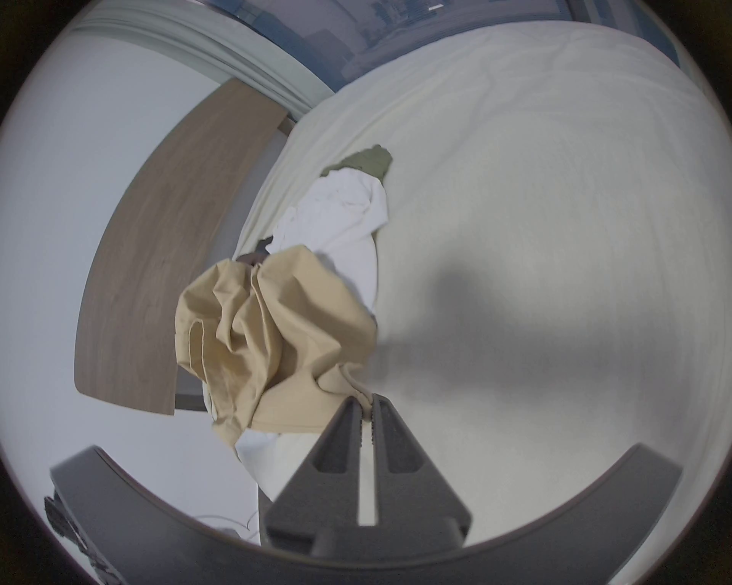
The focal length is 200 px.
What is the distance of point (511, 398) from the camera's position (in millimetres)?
115

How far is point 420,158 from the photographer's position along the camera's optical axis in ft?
0.771

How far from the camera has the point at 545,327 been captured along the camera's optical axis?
0.378 feet

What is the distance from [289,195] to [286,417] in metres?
0.501

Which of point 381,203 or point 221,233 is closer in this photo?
point 381,203

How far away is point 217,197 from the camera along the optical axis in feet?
1.950

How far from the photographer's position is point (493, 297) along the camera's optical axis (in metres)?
0.146

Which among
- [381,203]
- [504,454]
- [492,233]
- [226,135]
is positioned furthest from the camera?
[226,135]

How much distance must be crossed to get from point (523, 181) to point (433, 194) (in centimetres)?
9.9

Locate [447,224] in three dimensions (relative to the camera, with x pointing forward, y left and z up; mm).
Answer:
(189, -82, 71)

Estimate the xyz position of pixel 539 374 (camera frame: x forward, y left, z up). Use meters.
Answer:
(0.109, -0.126, -0.059)

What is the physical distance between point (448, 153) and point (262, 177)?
88.5cm

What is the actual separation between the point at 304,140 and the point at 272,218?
0.383 meters

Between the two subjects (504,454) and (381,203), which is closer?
(504,454)

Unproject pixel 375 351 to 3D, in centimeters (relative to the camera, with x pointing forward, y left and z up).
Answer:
(19.7, -0.8, -5.9)

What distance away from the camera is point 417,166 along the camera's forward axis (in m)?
0.234

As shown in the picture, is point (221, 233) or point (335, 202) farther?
point (221, 233)

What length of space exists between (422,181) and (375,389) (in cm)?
24.5

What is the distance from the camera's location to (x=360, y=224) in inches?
9.11

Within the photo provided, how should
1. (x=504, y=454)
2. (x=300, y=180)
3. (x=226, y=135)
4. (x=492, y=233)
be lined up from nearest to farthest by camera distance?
(x=504, y=454) < (x=492, y=233) < (x=300, y=180) < (x=226, y=135)

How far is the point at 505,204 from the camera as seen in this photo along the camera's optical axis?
0.155 meters

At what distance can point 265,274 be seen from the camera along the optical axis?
0.170 meters

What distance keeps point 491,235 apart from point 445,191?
0.257ft
